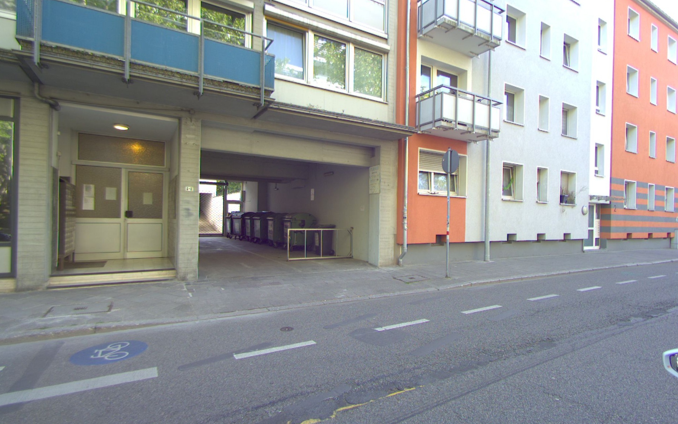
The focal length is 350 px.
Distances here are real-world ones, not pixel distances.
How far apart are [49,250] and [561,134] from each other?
56.6 feet

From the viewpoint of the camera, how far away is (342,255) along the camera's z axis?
11427 millimetres

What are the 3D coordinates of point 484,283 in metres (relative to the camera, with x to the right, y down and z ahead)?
(3.45, 1.62, 8.25)

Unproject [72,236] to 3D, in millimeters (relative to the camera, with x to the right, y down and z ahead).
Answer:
(-6467, 569, 8513)

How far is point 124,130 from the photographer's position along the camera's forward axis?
8.86 metres

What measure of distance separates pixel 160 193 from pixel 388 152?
643 cm

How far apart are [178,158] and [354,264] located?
517cm

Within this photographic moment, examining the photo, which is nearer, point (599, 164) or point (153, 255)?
point (153, 255)

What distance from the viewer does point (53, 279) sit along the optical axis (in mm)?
6631

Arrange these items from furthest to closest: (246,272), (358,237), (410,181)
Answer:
(358,237), (410,181), (246,272)

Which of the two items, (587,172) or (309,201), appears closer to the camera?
(309,201)

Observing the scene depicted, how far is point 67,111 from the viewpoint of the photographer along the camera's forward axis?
7.24 m

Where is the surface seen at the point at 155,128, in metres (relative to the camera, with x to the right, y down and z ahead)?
(-4.47, -1.95, 8.56)

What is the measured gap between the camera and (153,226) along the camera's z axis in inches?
370

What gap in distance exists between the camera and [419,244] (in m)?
10.9

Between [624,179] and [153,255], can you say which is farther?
[624,179]

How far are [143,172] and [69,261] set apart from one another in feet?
8.67

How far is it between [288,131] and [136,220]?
4.59 meters

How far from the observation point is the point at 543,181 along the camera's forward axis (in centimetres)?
1401

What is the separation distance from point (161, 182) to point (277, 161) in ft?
17.0

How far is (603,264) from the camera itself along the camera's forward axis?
11.7 meters

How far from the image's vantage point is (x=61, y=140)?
8.25 m

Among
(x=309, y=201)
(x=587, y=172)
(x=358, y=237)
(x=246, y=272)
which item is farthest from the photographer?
(x=587, y=172)
